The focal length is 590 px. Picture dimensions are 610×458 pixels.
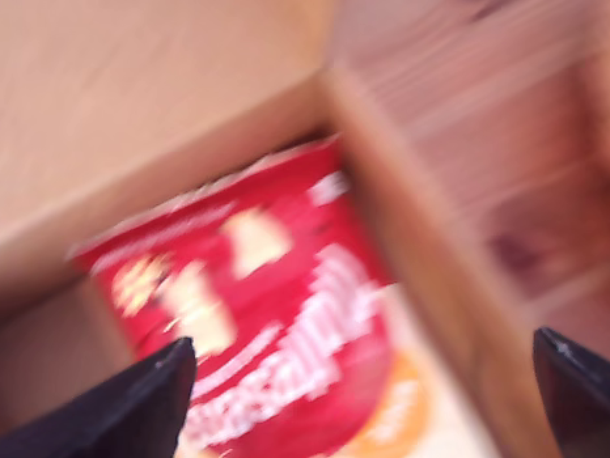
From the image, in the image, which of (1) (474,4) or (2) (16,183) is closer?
(2) (16,183)

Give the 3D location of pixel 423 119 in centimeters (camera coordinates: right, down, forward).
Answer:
(6.0, -5.5, 29.6)

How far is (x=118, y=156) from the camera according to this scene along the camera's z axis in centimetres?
22.7

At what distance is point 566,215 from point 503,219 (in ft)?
0.098

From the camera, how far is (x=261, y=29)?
0.230 meters

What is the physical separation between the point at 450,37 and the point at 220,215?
160mm

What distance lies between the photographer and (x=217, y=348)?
0.762ft

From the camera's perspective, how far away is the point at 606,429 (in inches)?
3.88

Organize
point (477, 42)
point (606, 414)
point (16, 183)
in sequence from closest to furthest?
point (606, 414) < point (16, 183) < point (477, 42)

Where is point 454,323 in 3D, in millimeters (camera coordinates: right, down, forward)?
(67, 42, 260)

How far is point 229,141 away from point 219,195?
0.084 ft

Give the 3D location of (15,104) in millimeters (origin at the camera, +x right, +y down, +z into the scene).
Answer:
(-105, -46, 224)

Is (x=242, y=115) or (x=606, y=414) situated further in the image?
(x=242, y=115)

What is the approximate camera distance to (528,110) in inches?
11.57

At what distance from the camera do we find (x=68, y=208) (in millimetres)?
226

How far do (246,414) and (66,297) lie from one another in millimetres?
104

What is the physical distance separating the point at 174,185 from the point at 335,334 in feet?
0.294

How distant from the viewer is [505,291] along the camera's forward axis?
0.265 meters

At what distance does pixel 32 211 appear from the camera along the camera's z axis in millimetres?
224

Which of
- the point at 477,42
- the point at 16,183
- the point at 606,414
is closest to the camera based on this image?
the point at 606,414

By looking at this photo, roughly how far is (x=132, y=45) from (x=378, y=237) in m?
0.131

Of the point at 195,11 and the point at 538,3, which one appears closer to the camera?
the point at 195,11

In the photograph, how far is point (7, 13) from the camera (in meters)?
0.223
